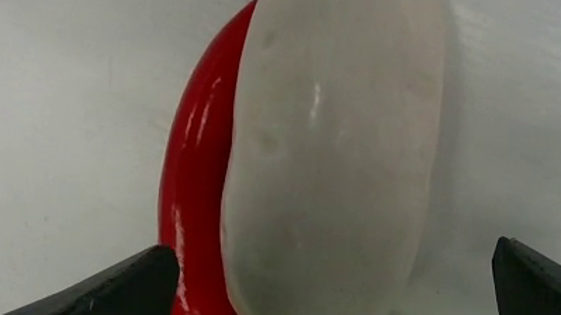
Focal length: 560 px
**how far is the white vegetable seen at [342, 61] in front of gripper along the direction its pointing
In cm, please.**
roughly 3.2 centimeters

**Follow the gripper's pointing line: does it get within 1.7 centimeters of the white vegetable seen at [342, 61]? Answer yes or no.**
no

